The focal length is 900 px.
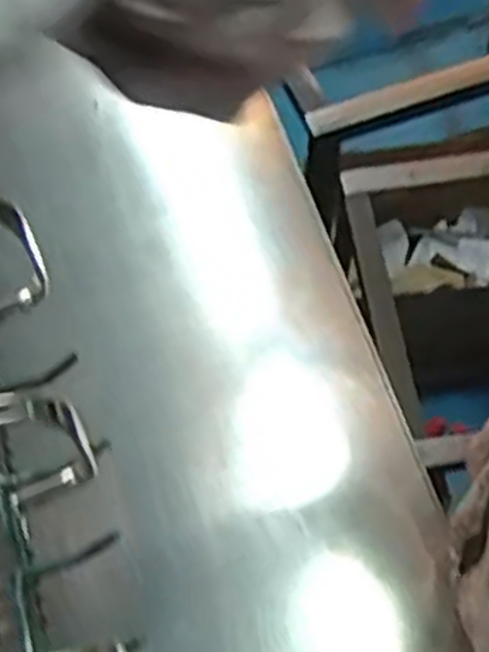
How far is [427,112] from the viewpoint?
92.5 centimetres

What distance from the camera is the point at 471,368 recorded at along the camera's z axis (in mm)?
1258

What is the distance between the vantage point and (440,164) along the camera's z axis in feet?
2.941

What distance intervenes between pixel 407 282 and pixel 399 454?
20.86 inches

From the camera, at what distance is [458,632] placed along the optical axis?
65.8 cm

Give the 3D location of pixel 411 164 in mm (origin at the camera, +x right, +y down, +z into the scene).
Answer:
(164, -155, 895)

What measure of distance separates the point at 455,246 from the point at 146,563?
73.9 centimetres

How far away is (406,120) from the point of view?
3.033 ft

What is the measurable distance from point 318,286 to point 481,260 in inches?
23.96

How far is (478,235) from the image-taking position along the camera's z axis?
132.4 centimetres

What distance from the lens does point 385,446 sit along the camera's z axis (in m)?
0.787

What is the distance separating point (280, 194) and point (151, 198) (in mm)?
124

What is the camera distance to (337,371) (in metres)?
0.776

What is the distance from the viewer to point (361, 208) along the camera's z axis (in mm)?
886

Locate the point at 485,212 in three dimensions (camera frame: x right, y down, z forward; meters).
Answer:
(0.365, -0.169, 1.373)

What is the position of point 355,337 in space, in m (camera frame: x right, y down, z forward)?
(0.094, 0.010, 0.761)
